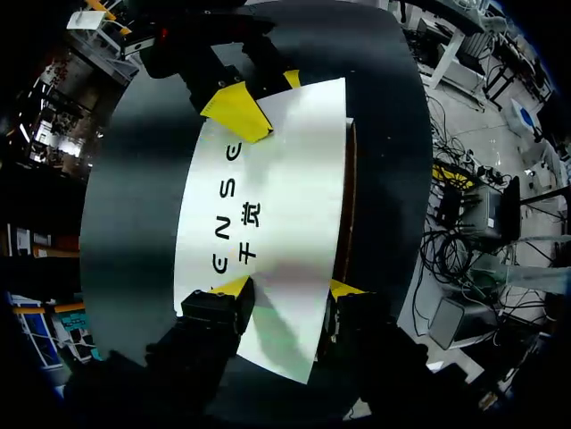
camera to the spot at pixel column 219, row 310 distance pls 69 mm.
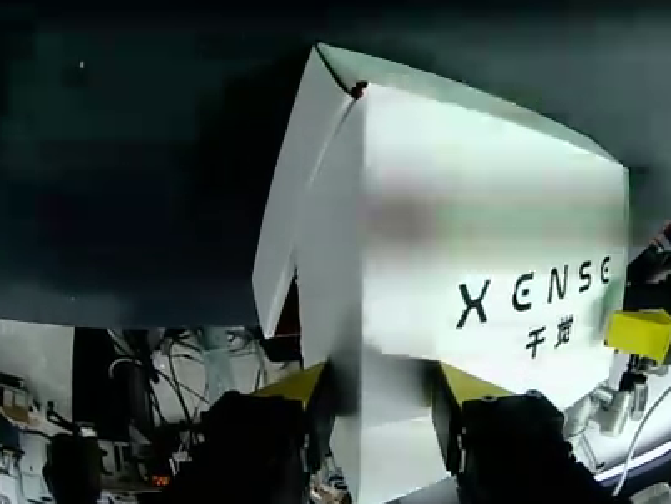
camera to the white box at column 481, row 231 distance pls 129 mm.
